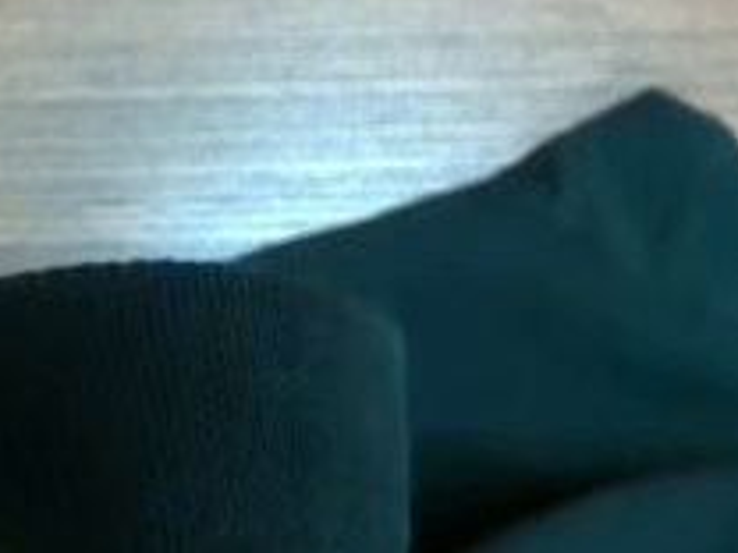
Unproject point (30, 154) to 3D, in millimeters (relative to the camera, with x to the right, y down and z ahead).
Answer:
(-98, -36, 328)

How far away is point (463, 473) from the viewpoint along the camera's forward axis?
1.137 ft

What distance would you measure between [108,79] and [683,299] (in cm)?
18.1

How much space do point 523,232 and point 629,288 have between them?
0.036 m

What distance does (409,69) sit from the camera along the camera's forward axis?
0.359 metres

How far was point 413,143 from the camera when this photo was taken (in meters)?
0.356

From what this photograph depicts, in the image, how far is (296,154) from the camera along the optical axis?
0.347 m

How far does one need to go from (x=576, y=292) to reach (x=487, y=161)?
0.047m

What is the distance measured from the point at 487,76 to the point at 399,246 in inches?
2.34

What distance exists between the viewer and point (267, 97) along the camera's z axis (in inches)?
13.67

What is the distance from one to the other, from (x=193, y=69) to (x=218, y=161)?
2.8cm

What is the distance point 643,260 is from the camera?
1.193 ft

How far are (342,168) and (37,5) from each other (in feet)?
0.334

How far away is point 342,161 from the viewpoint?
35.0 cm

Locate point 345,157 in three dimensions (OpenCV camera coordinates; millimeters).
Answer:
(-8, -35, 350)

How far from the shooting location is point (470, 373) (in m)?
0.347

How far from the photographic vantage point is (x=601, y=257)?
0.361 meters

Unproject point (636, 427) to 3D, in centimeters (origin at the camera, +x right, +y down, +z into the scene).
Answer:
(7.8, 4.6, 36.2)
